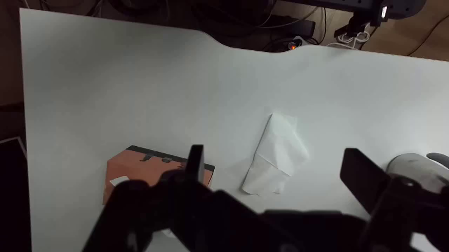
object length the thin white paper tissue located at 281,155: 22 centimeters
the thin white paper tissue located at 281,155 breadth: 12 centimeters
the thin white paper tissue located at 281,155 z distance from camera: 66 centimeters
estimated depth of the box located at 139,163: 61 centimeters
